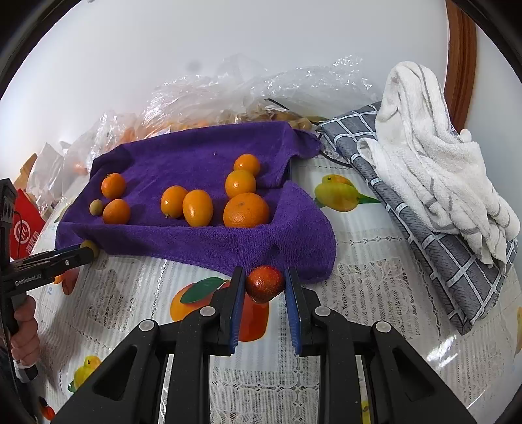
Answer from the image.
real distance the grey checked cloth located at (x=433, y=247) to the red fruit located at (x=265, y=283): 15 cm
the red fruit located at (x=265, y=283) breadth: 2 cm
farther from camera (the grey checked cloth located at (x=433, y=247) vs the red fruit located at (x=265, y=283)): The grey checked cloth
